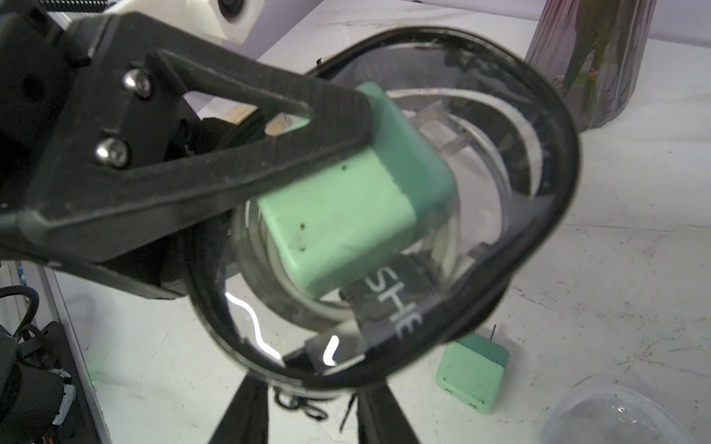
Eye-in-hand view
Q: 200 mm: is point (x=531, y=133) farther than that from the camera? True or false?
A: false
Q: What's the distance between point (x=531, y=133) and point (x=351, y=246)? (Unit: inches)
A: 2.1 in
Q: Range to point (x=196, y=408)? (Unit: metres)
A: 0.323 m
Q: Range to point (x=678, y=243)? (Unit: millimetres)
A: 326 mm
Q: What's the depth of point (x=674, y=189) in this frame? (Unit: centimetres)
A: 34.9 cm
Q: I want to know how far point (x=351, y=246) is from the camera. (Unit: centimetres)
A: 7.9 cm
